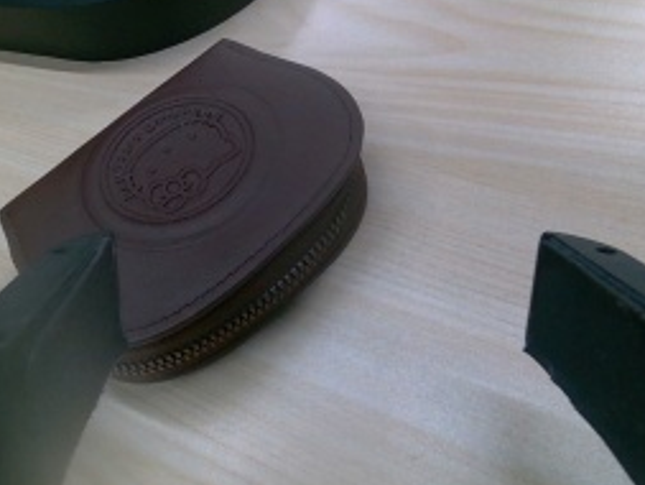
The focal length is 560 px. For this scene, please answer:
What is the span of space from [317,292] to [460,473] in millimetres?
59

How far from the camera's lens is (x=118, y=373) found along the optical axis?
0.480 ft

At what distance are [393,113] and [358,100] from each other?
1.5 cm

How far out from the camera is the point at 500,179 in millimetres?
171

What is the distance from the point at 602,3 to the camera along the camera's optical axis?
20.0 cm

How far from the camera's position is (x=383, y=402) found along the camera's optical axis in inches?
5.63

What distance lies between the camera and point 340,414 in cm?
14.3

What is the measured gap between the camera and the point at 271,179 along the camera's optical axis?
0.151 metres

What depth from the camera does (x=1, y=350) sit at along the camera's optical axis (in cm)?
6.1

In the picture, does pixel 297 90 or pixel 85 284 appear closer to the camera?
pixel 85 284

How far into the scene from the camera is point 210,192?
0.153 m

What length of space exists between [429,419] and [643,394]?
0.228 feet

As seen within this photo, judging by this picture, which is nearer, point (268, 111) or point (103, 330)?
point (103, 330)

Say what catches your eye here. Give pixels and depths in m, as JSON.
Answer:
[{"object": "pouch", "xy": [207, 195], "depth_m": 0.152}]

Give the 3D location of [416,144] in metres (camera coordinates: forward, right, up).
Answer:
(0.183, 0.030, 0.032)

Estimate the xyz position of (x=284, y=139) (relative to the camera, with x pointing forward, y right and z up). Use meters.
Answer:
(0.158, -0.011, 0.030)

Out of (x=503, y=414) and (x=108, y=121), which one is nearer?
(x=503, y=414)

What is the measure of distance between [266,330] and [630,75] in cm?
13.9
